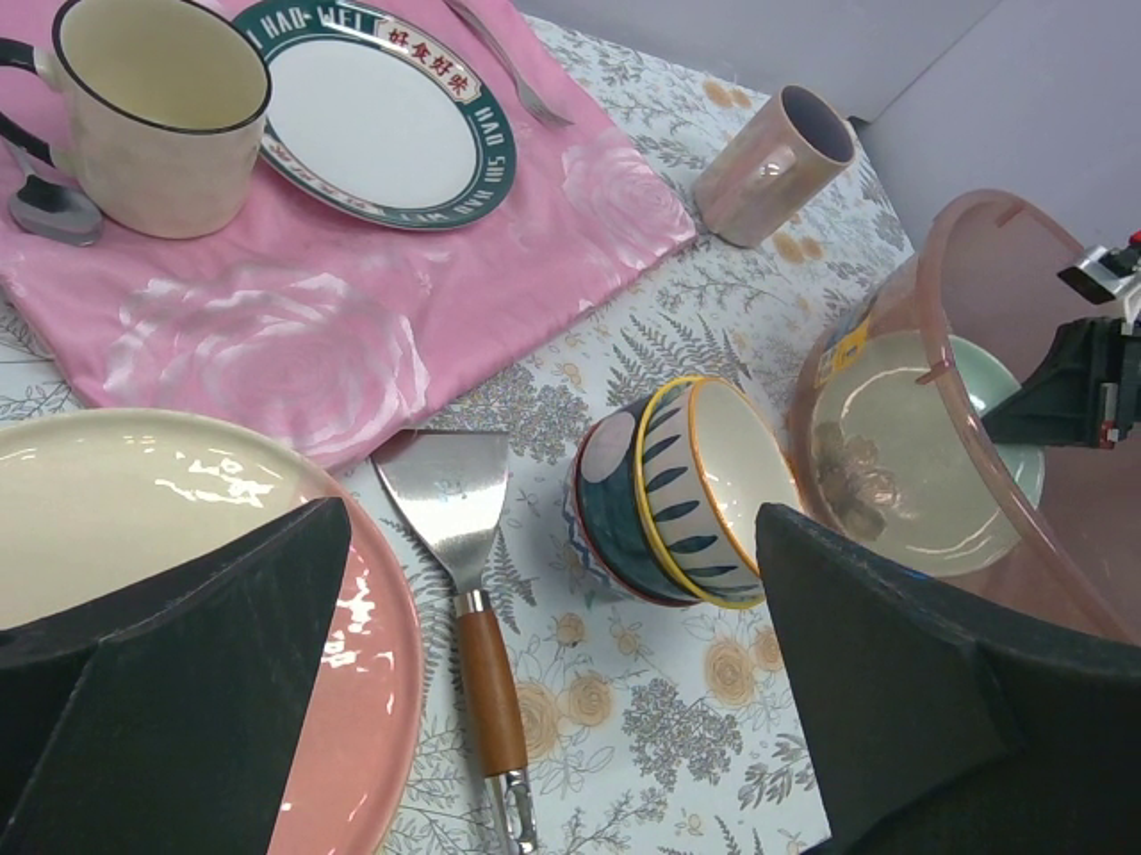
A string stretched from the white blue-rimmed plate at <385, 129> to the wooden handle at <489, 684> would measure 36.9 cm.
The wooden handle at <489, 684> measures 2.2 cm across.
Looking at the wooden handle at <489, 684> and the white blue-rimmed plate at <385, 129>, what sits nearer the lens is the wooden handle.
